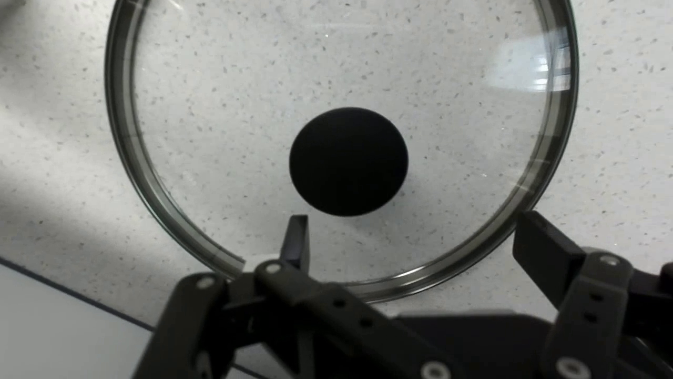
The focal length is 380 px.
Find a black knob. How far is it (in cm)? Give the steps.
Location: (349, 156)
Endpoints: (289, 161), (408, 161)
Apparent size = 408 - 289 = 119 px
Real size ≈ 5.7 cm
Depth = focal length × real size / apparent size = 380 × 5.7 / 119 = 18.2 cm
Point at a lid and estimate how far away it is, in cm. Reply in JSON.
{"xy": [368, 115], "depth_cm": 17.5}
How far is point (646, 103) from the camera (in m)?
0.245
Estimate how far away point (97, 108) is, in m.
0.238
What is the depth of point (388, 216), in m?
0.278
